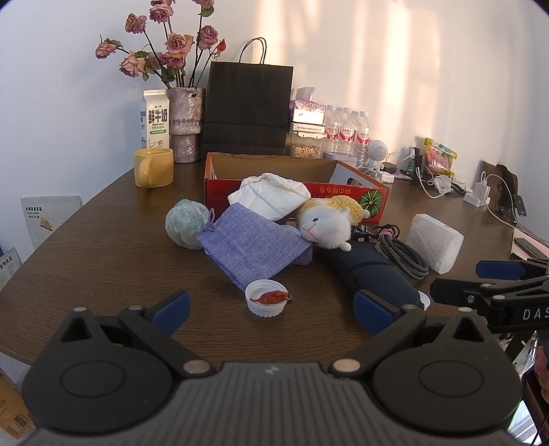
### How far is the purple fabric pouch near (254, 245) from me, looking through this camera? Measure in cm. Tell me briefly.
Looks like 28.4 centimetres.

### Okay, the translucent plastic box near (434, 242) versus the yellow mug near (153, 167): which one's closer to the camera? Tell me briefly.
The translucent plastic box, I think.

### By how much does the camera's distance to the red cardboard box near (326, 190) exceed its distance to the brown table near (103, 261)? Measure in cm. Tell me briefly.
Just about 13.6 centimetres.

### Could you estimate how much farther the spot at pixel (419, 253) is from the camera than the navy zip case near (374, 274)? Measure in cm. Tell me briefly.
by 8.9 centimetres

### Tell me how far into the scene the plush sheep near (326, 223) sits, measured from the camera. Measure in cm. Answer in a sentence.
I'd say 30.0 centimetres.

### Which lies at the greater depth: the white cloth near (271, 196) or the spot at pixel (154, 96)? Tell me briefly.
the spot at pixel (154, 96)

